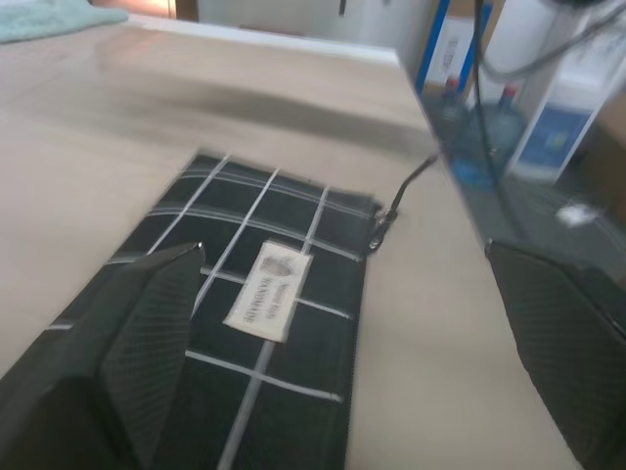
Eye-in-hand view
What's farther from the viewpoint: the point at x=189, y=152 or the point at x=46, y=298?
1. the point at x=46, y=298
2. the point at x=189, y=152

2

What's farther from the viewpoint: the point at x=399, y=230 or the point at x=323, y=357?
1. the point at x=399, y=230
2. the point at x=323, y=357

1

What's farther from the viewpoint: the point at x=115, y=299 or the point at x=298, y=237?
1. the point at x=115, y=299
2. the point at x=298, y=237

2

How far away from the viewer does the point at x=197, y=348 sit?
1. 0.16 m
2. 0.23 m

1

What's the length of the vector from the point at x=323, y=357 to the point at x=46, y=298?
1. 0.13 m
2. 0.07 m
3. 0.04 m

1

